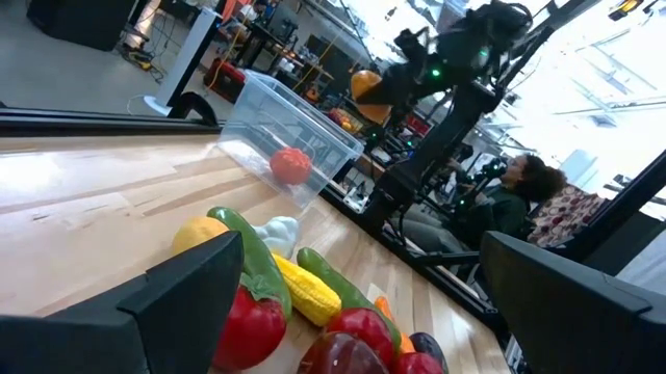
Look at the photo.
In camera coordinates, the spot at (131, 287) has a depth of 6.8 centimetres.
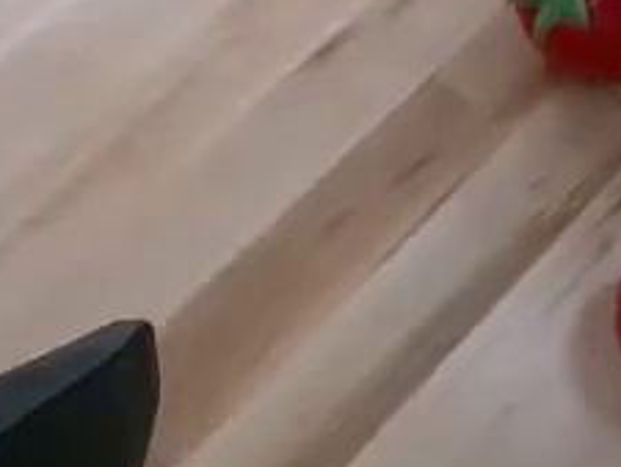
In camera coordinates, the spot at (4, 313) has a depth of 36.1 centimetres.
